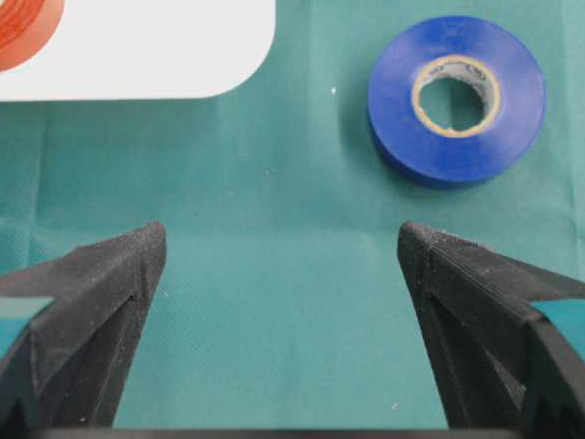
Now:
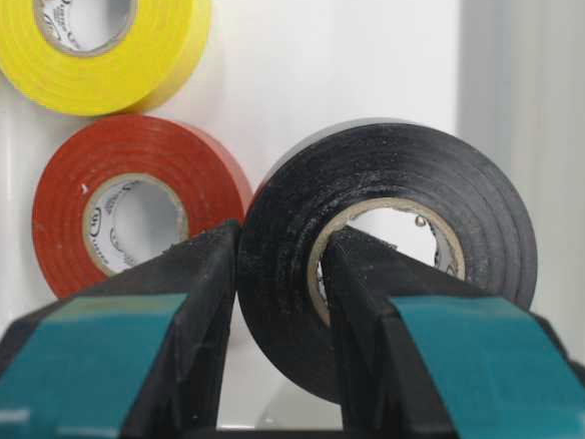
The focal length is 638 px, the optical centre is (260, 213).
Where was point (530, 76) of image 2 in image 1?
out of view
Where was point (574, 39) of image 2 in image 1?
out of view
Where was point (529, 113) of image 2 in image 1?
out of view
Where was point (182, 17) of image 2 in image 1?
out of view
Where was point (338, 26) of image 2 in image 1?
out of view
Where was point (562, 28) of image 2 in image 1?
out of view
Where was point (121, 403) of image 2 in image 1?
on the gripper
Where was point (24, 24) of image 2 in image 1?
out of view
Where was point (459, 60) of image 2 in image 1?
out of view
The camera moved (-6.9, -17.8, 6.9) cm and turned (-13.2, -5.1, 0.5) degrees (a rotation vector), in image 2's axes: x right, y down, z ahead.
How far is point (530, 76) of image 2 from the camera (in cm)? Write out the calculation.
Same point in image 1: out of view, so can't triangulate
Depth ≈ 19.5 cm
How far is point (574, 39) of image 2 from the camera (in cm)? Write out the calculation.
Same point in image 1: out of view, so can't triangulate
Depth ≈ 18.1 cm
